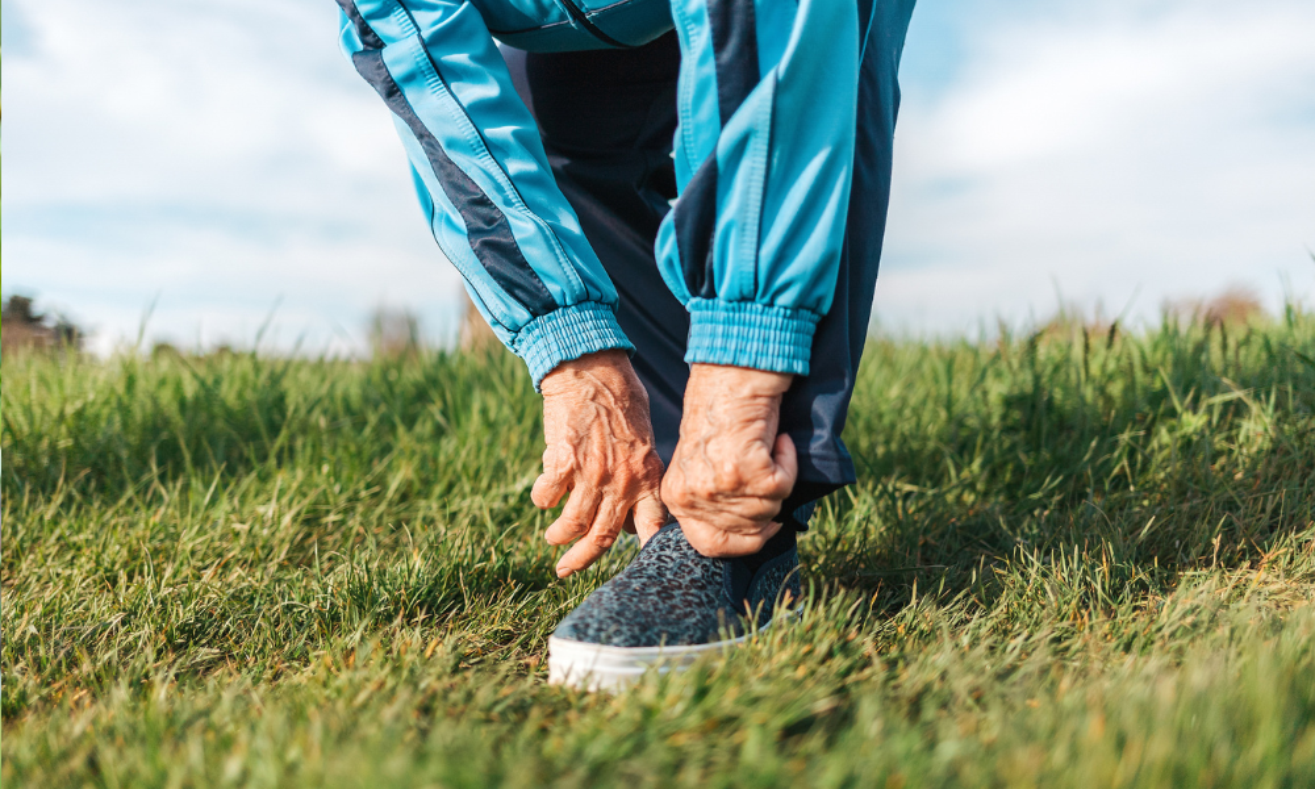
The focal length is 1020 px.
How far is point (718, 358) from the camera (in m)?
0.703
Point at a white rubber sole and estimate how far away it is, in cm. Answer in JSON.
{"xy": [620, 662], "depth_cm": 68.9}
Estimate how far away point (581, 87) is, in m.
0.961
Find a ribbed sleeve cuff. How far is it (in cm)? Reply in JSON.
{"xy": [750, 335], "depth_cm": 69.9}
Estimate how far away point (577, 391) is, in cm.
78.5
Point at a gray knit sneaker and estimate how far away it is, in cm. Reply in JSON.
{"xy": [667, 613], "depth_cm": 72.6}
